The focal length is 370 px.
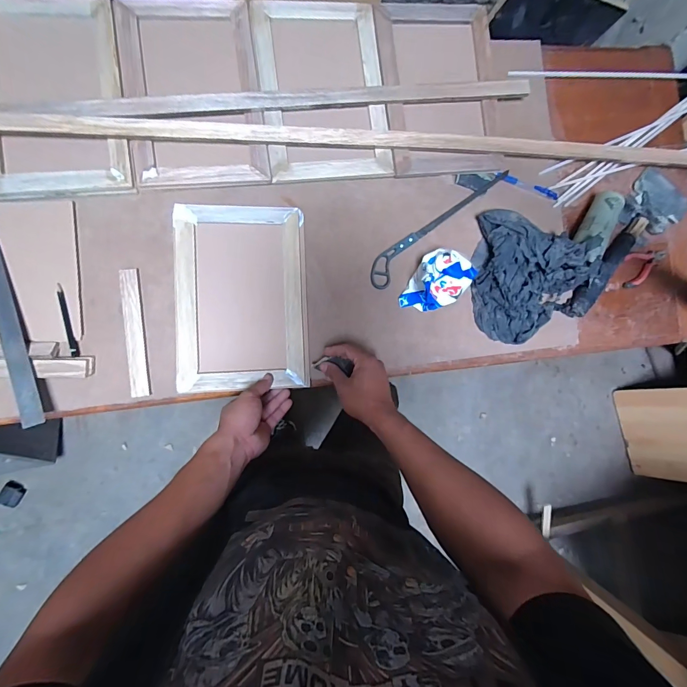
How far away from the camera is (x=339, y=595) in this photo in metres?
0.27

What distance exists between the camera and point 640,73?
28.80 inches

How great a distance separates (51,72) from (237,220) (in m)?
0.35

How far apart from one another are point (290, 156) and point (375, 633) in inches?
24.95

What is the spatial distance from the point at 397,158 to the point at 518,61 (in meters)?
0.32

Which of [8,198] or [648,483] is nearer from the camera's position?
[8,198]

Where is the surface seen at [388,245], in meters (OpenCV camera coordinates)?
(0.082, -0.176, 0.658)

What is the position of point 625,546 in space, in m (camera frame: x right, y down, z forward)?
(1.019, 0.734, 1.295)

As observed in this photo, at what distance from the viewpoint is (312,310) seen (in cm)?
62.1

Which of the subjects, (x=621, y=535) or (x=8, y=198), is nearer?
(x=8, y=198)

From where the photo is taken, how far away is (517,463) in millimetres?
1467

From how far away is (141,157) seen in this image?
58.2cm

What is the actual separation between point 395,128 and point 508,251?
0.949ft

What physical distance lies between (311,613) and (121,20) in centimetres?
83.8

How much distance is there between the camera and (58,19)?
0.57m

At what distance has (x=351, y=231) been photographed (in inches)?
25.71

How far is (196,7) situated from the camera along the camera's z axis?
0.61 meters

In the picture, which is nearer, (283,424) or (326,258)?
(326,258)

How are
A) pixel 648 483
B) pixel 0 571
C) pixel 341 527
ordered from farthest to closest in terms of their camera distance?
1. pixel 648 483
2. pixel 0 571
3. pixel 341 527

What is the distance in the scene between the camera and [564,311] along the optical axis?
0.67 meters

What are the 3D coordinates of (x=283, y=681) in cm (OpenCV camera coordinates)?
(-3.2, 18.4, 19.9)

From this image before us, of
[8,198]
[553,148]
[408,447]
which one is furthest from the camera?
[553,148]

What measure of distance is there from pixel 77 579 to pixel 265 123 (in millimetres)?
646
